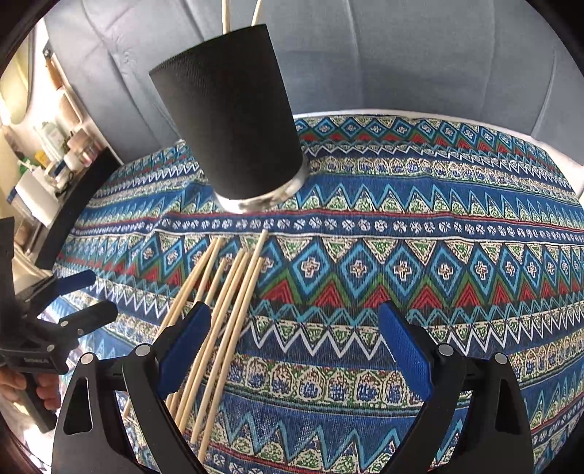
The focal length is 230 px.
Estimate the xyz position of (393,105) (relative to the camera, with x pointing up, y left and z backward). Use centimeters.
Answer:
(20.4, -15.2, -26.4)

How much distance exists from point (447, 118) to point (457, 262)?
0.829 feet

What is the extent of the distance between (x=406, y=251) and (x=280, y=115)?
15.5 centimetres

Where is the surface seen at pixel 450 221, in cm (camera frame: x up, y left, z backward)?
(1.9, -14.3, -16.4)

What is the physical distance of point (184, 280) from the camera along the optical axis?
0.194 m

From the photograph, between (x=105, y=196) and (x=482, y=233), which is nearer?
(x=482, y=233)

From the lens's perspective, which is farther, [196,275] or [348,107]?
[348,107]

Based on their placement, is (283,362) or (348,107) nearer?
(283,362)

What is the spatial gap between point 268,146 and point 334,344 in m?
0.165

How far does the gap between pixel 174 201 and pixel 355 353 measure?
0.275 metres

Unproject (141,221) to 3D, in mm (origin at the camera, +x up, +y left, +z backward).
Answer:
(31, 212, -266)

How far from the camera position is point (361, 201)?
201 mm

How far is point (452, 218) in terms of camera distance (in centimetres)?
16.6

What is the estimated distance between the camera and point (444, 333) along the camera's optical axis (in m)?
0.121

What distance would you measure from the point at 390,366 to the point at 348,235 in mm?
110

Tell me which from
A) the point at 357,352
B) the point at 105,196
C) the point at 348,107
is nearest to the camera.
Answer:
the point at 357,352

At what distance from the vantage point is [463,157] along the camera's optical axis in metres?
0.205

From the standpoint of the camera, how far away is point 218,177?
0.666 ft

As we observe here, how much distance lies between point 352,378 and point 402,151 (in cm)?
23.9

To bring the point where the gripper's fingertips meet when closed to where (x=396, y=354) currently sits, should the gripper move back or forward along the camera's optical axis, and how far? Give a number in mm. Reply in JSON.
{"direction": "back", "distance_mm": 45}

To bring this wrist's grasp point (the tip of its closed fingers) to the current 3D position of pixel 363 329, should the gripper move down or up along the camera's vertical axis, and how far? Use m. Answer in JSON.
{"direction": "down", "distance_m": 0.023}

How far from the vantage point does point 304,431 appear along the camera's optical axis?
108 mm

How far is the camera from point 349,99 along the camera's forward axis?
274 millimetres

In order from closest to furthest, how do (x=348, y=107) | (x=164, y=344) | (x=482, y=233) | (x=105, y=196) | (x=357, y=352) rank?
(x=164, y=344) < (x=357, y=352) < (x=482, y=233) < (x=348, y=107) < (x=105, y=196)

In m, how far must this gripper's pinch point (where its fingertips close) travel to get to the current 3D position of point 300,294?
0.036

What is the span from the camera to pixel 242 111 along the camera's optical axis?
147 millimetres

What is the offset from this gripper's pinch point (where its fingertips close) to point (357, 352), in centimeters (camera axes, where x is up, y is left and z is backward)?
(-3.5, -4.2, -0.2)
